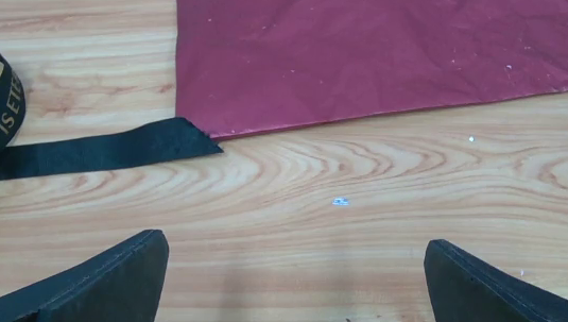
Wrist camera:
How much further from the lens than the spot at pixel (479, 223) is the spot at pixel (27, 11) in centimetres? roughly 12.7 centimetres
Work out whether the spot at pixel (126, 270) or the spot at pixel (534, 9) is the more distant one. the spot at pixel (534, 9)
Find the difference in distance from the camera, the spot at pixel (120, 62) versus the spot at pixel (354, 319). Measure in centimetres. roughly 10.7 centimetres
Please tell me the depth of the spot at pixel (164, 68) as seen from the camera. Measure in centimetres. roughly 30.3 centimetres
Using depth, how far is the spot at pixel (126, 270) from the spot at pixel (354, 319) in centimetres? roughly 12.0 centimetres
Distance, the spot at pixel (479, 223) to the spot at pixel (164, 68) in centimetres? roughly 21.3 centimetres
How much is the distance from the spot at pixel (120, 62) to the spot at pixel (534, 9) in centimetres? roughly 27.3 centimetres
